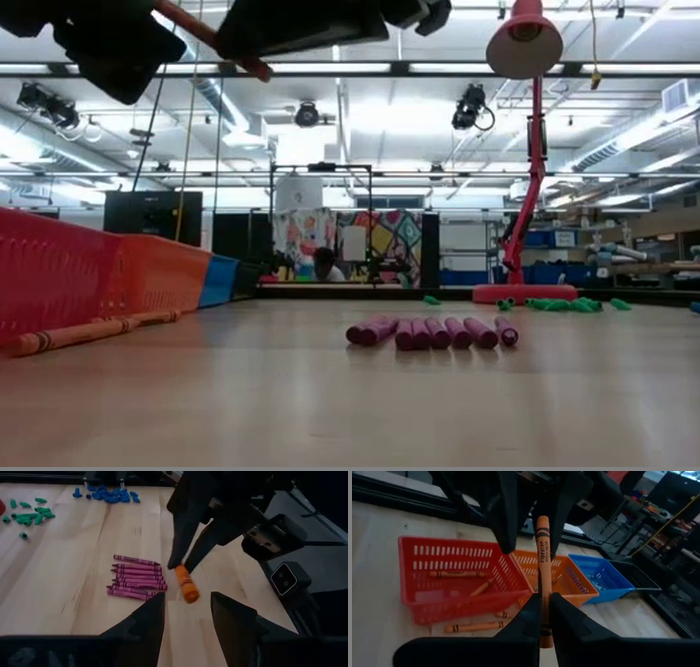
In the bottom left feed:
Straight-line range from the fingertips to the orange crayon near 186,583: 16 millimetres.
